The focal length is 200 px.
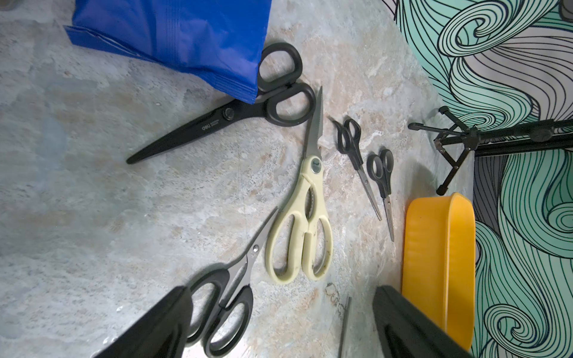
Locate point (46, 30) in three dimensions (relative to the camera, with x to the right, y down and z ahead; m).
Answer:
(-0.127, -0.077, 0.108)

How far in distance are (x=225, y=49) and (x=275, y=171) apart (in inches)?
3.91

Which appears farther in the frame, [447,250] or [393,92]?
[393,92]

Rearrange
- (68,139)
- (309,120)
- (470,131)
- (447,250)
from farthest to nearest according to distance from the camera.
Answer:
(470,131)
(447,250)
(309,120)
(68,139)

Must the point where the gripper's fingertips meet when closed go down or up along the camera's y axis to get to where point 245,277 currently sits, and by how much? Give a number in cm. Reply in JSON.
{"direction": "down", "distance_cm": 2.3}

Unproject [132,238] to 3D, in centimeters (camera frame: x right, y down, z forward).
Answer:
(-9.5, 3.3, 12.7)

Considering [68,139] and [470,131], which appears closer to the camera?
[68,139]

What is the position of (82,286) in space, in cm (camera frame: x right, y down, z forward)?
(-11.4, 5.5, 11.3)

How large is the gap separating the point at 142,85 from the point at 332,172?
0.20 m

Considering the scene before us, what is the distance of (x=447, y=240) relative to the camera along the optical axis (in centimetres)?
28.8

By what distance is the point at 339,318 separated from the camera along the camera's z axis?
0.24 m

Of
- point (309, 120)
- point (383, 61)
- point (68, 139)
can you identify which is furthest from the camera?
point (383, 61)

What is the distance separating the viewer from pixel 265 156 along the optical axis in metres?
0.19

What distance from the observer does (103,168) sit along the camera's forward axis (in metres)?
0.12

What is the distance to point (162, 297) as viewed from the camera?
0.14m

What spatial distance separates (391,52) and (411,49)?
13.9 cm

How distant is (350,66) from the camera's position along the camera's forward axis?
26.9cm

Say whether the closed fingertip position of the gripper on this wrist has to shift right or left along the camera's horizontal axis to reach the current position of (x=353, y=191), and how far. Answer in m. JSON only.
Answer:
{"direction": "right", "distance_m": 0.095}

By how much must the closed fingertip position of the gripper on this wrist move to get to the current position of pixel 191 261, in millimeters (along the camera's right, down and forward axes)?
(-67, 4, 52)

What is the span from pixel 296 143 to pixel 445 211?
0.845 feet

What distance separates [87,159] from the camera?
11.6 centimetres

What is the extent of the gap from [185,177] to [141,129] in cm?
4.0

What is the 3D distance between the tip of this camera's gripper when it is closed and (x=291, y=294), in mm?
119

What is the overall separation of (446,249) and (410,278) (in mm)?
72

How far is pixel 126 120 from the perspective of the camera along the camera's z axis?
0.13m

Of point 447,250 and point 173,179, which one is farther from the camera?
point 447,250

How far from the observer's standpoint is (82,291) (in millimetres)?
113
